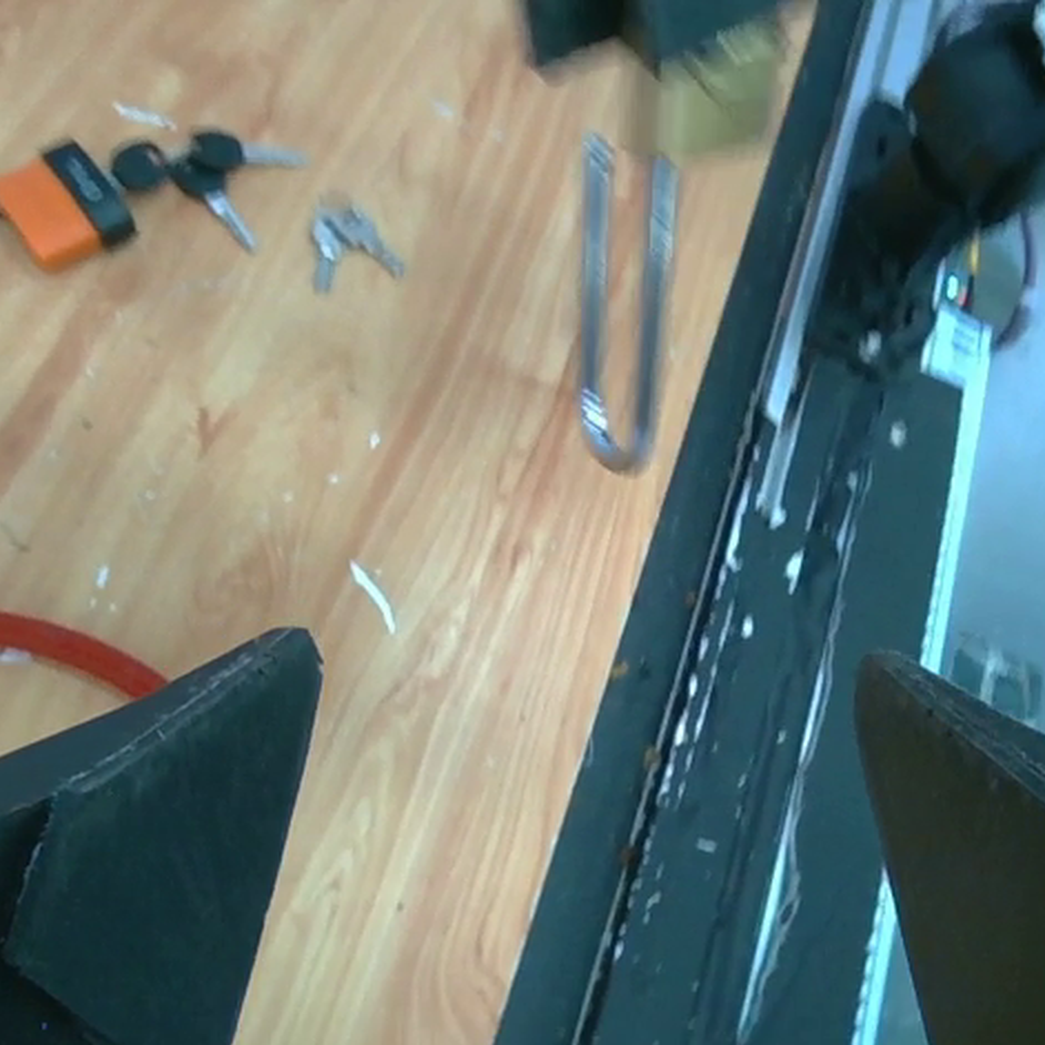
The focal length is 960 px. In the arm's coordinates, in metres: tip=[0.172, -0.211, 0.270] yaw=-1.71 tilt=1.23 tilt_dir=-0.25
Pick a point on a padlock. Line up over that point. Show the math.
Padlock: at (56, 198)
Spot straight below the gripper: (395, 795)
Offset right in the image: about -0.162 m
Offset up in the image: about 0.232 m
Image right, in the arm's axes = (cos(yaw), sin(yaw)) = (cos(-1.71), sin(-1.71)) = (-0.139, -0.990)
Image up, in the arm's axes = (-sin(yaw), cos(yaw)) = (0.990, -0.139)
Move = offset right * image right + offset up * image up = -0.162 * (-0.139, -0.990) + 0.232 * (0.990, -0.139) = (0.252, 0.128) m
Target = tip + move = (0.172, -0.211) + (0.252, 0.128) = (0.424, -0.083) m
Distance to move = sqrt(0.252^2 + 0.128^2) = 0.283 m
Lined up before the move (within 0.02 m)? 0.283 >= 0.02, so no
